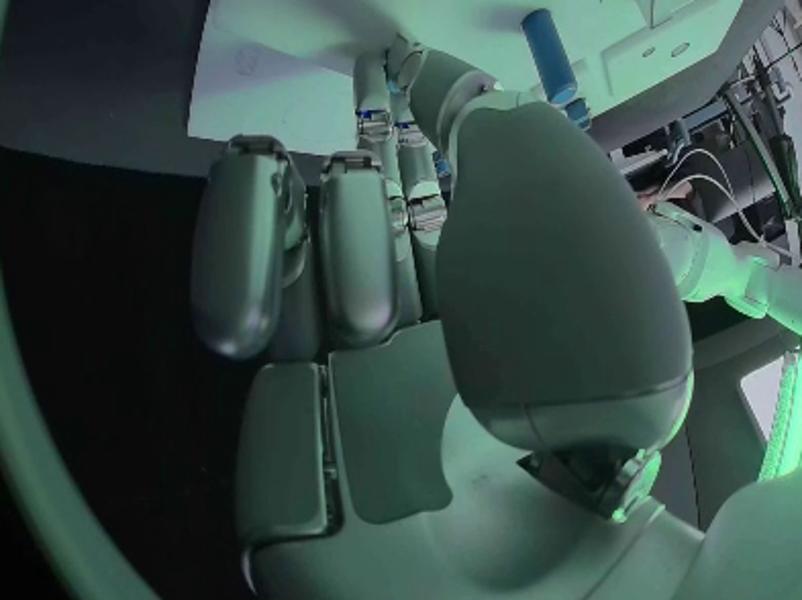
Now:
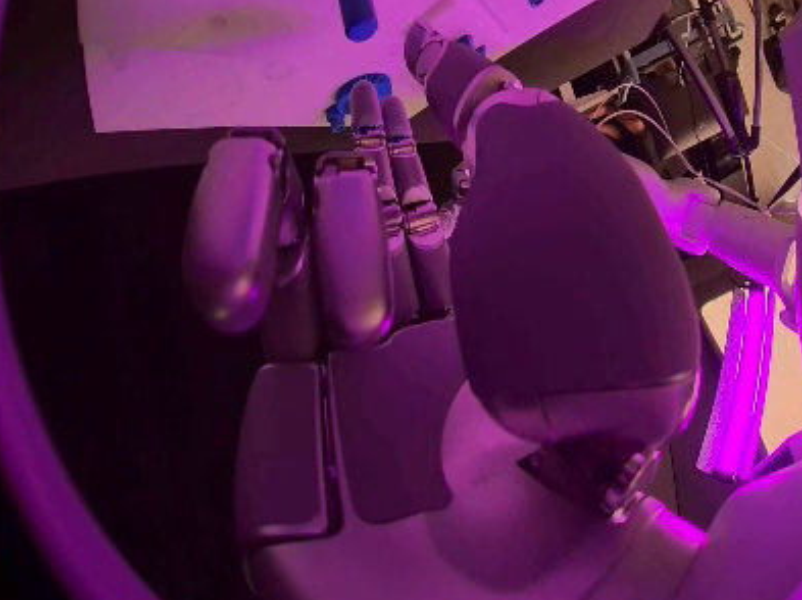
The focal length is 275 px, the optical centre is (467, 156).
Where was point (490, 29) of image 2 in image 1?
[602, 92]
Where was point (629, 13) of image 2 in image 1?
[703, 80]
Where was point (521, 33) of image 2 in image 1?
[620, 96]
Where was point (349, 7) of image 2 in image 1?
[548, 70]
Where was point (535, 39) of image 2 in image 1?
[625, 103]
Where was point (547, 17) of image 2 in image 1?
[645, 83]
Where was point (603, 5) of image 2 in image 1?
[686, 74]
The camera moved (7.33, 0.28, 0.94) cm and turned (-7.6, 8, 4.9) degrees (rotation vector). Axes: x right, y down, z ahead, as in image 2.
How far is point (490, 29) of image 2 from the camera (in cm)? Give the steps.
Match in image 1: (602, 92)
Lens distortion: too large to triangulate
Estimated depth ≈ 26.9 cm
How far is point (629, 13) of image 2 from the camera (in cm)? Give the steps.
Match in image 1: (703, 80)
Lens distortion: too large to triangulate
Estimated depth ≈ 39.5 cm
